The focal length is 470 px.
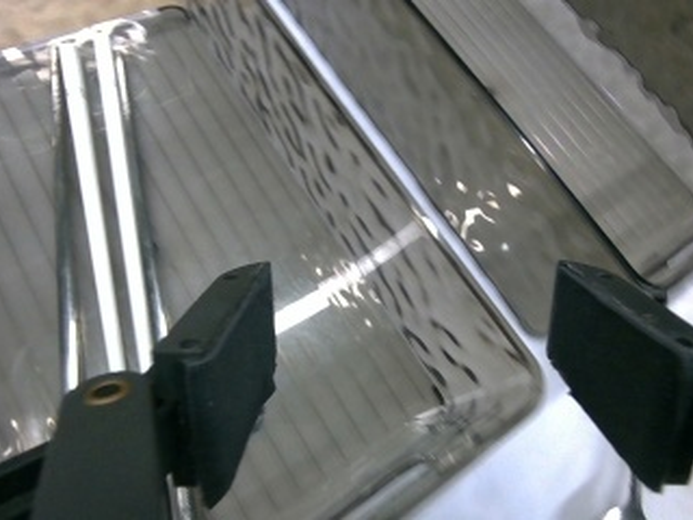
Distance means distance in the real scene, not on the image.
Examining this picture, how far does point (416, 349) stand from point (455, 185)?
0.08m

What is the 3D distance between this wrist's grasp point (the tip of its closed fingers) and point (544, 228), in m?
0.09

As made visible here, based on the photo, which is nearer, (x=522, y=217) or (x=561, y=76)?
(x=522, y=217)

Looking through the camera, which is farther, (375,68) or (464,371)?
(375,68)

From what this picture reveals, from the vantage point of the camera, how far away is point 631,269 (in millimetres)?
149

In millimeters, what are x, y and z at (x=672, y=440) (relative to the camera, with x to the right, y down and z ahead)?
(48, 26, 65)

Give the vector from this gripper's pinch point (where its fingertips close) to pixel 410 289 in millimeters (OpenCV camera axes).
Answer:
(7, 5, 66)

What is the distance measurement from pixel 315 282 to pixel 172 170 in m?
0.09

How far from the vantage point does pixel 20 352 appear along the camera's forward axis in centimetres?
18.5

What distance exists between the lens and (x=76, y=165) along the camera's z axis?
0.22m

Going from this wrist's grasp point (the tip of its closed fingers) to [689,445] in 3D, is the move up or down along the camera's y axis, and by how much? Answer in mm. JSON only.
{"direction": "down", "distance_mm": 21}

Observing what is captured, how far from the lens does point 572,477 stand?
0.637 feet

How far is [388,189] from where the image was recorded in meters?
0.15

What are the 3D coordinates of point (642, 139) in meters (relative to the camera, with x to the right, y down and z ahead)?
(0.181, -0.073, 0.274)

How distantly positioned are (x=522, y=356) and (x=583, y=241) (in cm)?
5.4

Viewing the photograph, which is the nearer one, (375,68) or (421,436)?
(421,436)

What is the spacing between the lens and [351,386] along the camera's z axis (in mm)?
196

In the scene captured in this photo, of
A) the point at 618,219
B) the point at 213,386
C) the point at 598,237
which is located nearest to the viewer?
the point at 213,386

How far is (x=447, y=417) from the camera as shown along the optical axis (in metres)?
0.18

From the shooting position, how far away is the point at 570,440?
0.20 m

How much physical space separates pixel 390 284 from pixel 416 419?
0.187 feet

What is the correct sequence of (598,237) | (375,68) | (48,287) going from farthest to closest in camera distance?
(375,68) → (48,287) → (598,237)

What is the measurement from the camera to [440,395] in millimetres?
198

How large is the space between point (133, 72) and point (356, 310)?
6.56 inches

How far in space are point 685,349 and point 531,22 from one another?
301 millimetres

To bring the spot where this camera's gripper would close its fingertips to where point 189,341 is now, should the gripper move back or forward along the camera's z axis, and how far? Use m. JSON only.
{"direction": "back", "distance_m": 0.041}

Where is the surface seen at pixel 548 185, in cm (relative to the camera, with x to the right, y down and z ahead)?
(7.2, -2.6, 16.1)
